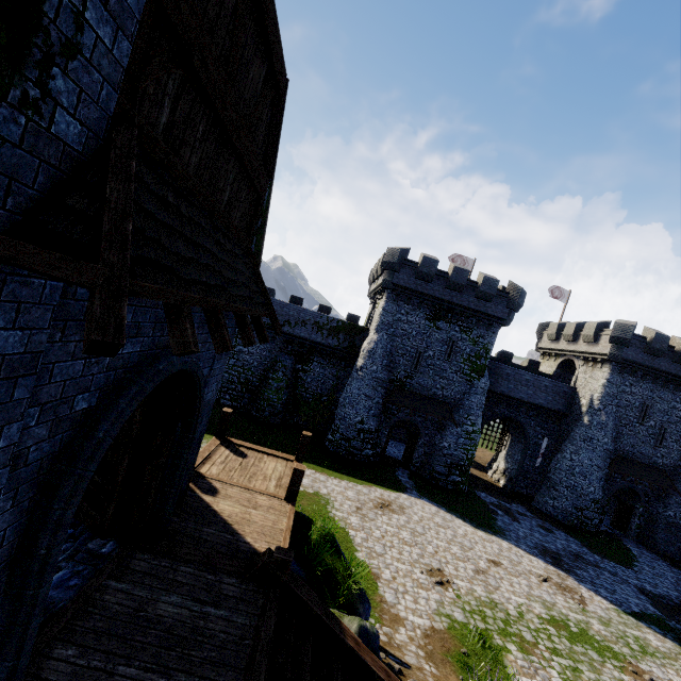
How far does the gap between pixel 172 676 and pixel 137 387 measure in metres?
3.87

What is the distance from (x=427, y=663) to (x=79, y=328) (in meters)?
13.1

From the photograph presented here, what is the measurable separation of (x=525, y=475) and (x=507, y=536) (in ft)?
40.8

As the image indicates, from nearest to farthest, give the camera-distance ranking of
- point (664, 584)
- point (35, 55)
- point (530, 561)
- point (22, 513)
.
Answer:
point (35, 55) < point (22, 513) < point (530, 561) < point (664, 584)

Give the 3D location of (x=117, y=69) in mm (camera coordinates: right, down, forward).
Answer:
(-1644, -1998, 2512)

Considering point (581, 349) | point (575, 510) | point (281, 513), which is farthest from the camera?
point (581, 349)

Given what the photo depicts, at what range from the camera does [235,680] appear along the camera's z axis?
4621mm

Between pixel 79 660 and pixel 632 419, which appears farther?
pixel 632 419

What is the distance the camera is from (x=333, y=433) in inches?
1089

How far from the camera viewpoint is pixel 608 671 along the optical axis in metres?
12.5

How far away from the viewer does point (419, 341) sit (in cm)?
2783

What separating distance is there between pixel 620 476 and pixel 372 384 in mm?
22736

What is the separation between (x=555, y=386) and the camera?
31.3 metres

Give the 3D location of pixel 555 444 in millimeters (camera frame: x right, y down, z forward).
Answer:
(20141, 9698, 31828)

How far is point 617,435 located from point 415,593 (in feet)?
84.0

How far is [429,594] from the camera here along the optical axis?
1365cm

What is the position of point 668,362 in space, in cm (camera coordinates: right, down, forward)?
(2713, 180, 2814)

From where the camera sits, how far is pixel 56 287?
2.58 meters

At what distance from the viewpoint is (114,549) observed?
6.08 meters

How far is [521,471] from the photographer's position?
105 ft

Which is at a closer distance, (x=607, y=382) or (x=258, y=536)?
(x=258, y=536)

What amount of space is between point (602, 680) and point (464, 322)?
20.7 metres

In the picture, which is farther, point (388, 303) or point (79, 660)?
point (388, 303)
